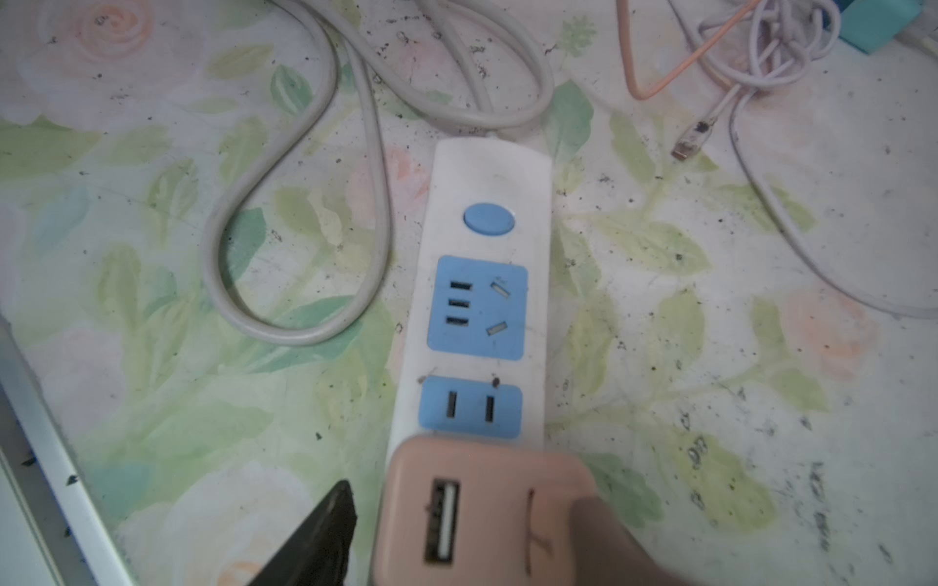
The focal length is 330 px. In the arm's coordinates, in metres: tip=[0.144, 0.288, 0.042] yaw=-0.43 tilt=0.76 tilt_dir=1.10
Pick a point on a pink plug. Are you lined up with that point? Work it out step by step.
Pink plug: at (482, 512)
Going straight down, the gripper lands at: (456, 497)
Gap right in the image ≈ 0.006 m
Gap up in the image ≈ 0.001 m
Image right, in the arm's axes = (cos(yaw), sin(yaw)) = (cos(-0.43), sin(-0.43)) = (0.909, -0.417)
Image up, in the arm's axes = (-sin(yaw), cos(yaw)) = (0.417, 0.909)
Move = gap right × image right + gap up × image up = 0.006 × (0.909, -0.417) + 0.001 × (0.417, 0.909) = (0.006, -0.002) m
Goal = tip + move = (0.144, 0.288) + (0.006, -0.002) = (0.150, 0.286) m
Distance to move = √(0.006² + (-0.002)²) = 0.006 m
Lined up (within 0.02 m)? 0.006 < 0.02, so yes
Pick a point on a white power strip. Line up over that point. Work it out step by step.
White power strip: at (487, 264)
Going straight down, the gripper lands at: (456, 497)
Gap right in the image ≈ 0.013 m
Gap up in the image ≈ 0.072 m
Image right, in the arm's axes = (cos(yaw), sin(yaw)) = (cos(-0.43), sin(-0.43)) = (0.909, -0.417)
Image up, in the arm's axes = (-sin(yaw), cos(yaw)) = (0.417, 0.909)
Move = gap right × image right + gap up × image up = 0.013 × (0.909, -0.417) + 0.072 × (0.417, 0.909) = (0.042, 0.060) m
Goal = tip + move = (0.144, 0.288) + (0.042, 0.060) = (0.186, 0.348) m
Distance to move = √(0.042² + 0.060²) = 0.073 m
Lined up before moving (within 0.02 m)? 0.073 ≥ 0.02, so no
